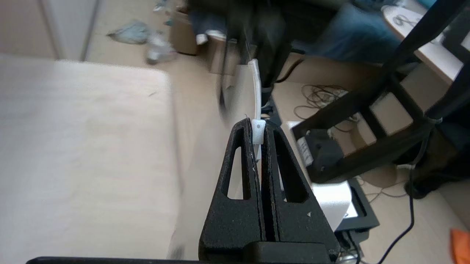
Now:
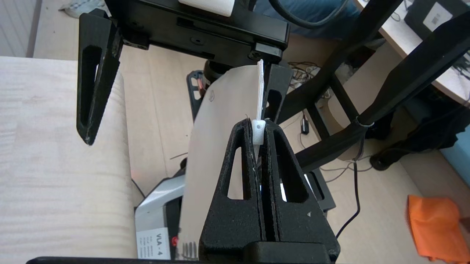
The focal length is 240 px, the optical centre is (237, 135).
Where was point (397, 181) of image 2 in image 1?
[437, 212]
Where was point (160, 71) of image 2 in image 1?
[192, 90]
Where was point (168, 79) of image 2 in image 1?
[199, 97]
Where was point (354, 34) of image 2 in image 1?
[417, 34]
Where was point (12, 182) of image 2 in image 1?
[83, 168]
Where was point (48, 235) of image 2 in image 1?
[112, 218]
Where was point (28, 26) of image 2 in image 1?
[80, 48]
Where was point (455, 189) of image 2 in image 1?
out of view
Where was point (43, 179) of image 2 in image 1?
[109, 168]
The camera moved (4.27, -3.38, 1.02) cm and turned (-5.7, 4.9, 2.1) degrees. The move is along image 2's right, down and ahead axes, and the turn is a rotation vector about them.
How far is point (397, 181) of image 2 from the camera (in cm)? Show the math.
Same point in image 1: (437, 212)
Lens distortion: small
With the camera's turn undone = (437, 212) rotated by (5.7, -4.9, -2.1) degrees = (402, 176)
Shift in x = 402 − 397 = 5 px, too small to triangulate
Estimated depth ≈ 166.9 cm
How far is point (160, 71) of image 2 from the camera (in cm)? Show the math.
Same point in image 1: (192, 90)
Lens distortion: small
With the camera's turn undone = (192, 90) rotated by (5.7, -4.9, -2.1) degrees = (167, 66)
Shift in x = 167 − 160 = 7 px, too small to triangulate
Estimated depth ≈ 144.9 cm
